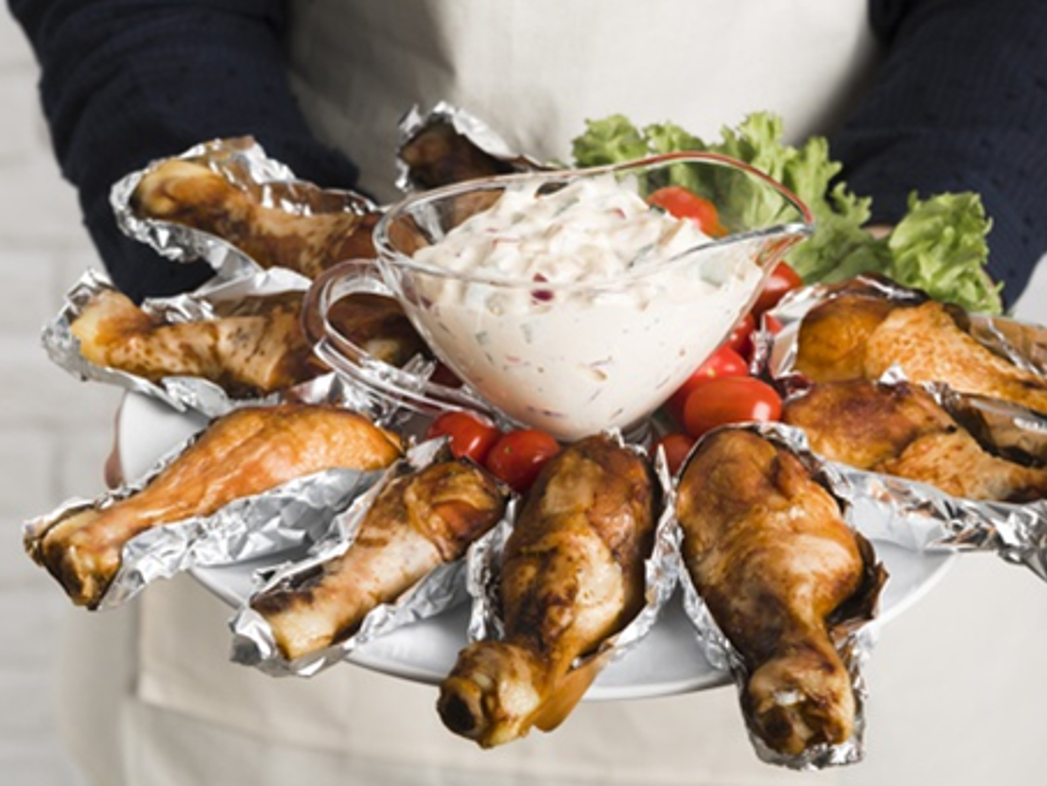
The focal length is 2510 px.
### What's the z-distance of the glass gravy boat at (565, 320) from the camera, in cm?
Estimated at 82.1 centimeters.

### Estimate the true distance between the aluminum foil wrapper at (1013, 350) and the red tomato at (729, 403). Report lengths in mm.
Estimated: 110 millimeters.

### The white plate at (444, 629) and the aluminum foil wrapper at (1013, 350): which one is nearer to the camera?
The nearer one is the white plate.

